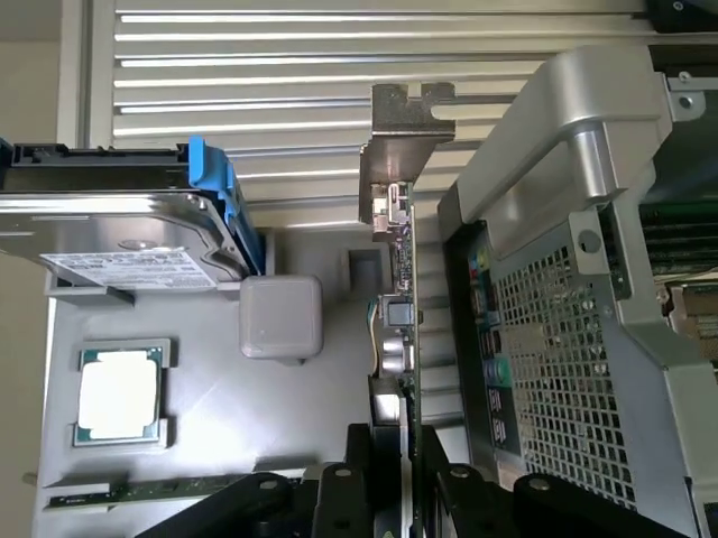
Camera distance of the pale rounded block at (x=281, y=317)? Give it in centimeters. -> 15.1
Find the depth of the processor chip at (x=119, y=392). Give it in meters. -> 0.254
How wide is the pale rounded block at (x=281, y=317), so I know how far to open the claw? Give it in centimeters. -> 2.8
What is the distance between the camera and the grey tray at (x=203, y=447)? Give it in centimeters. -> 26.4
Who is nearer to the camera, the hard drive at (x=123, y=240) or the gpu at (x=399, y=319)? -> gpu
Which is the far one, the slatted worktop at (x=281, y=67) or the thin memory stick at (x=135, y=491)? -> slatted worktop
